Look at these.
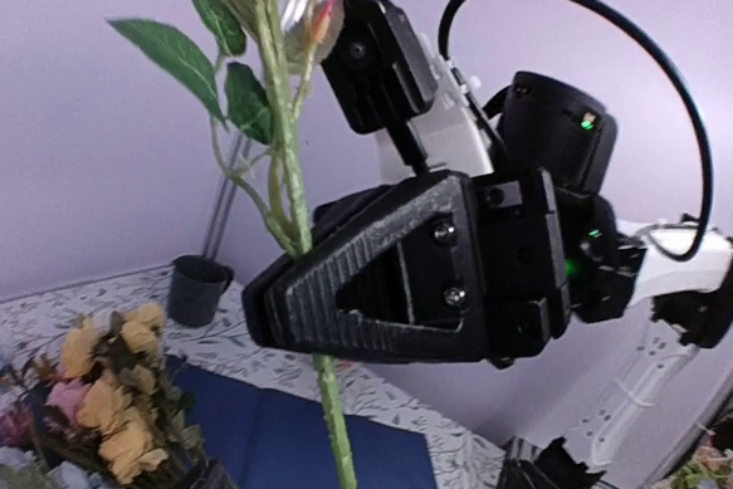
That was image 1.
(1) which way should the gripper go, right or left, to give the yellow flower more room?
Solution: Right.
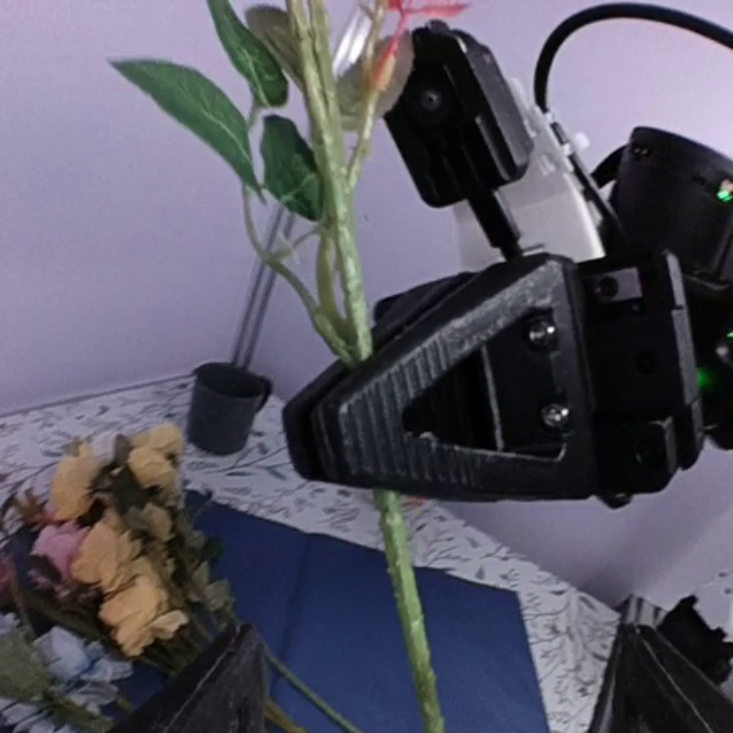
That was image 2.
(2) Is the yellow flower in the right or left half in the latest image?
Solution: Left.
